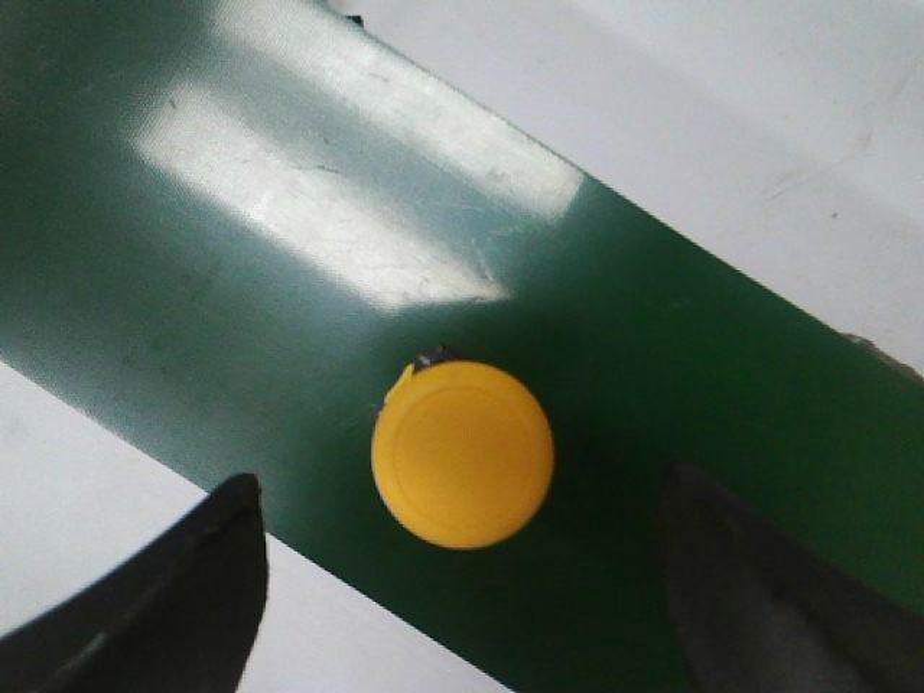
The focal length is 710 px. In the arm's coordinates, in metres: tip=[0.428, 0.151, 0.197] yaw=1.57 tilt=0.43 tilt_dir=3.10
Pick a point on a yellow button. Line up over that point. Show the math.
Yellow button: pixel (464, 455)
Where the gripper would land: (471, 494)
Offset right in the image ~ -0.001 m
Offset up in the image ~ 0.008 m
Image right, in the arm's axes = (cos(yaw), sin(yaw)) = (cos(1.57), sin(1.57)) = (0.001, 1.000)
Image up, in the arm's axes = (-sin(yaw), cos(yaw)) = (-1.000, 0.001)
Move = offset right * image right + offset up * image up = -0.001 * (0.001, 1.000) + 0.008 * (-1.000, 0.001) = (-0.008, -0.001) m
Goal = tip + move = (0.428, 0.151) + (-0.008, -0.001) = (0.420, 0.150) m
Distance to move = sqrt((-0.008)**2 + (-0.001)**2) = 0.008 m
Lined up before moving (within 0.02 m)? 0.008 < 0.02, so yes
